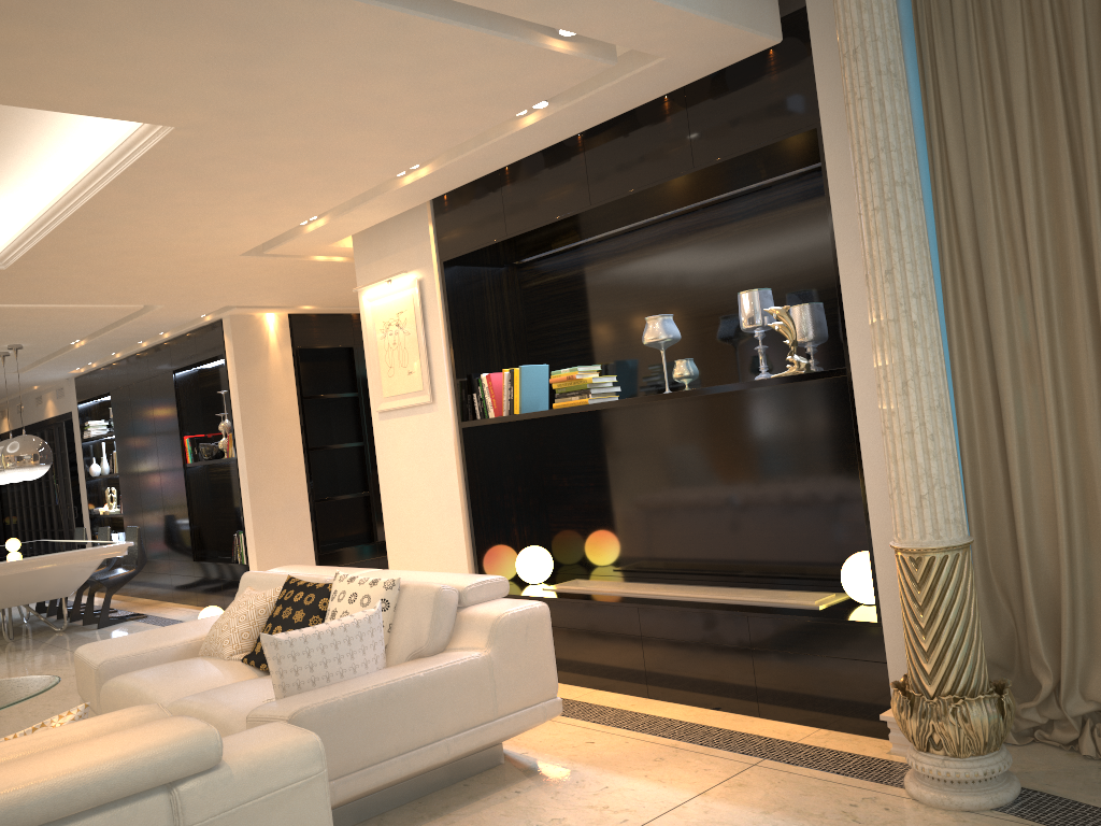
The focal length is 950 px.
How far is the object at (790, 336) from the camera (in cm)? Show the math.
Opposite edges: (784, 305), (791, 375)
Physical size ≈ 28.5 cm
Apparent size = √((791 - 784)² + (375 - 305)²) = 70 px
Distance = focal length · physical size / apparent size = 950 · 28.5 / 70 = 386.8 cm
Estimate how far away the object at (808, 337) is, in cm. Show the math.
Opposite edges: (805, 302), (818, 370)
Physical size ≈ 29.8 cm
Apparent size = √((818 - 805)² + (370 - 302)²) = 69 px
Distance = focal length · physical size / apparent size = 950 · 29.8 / 69 = 410.3 cm
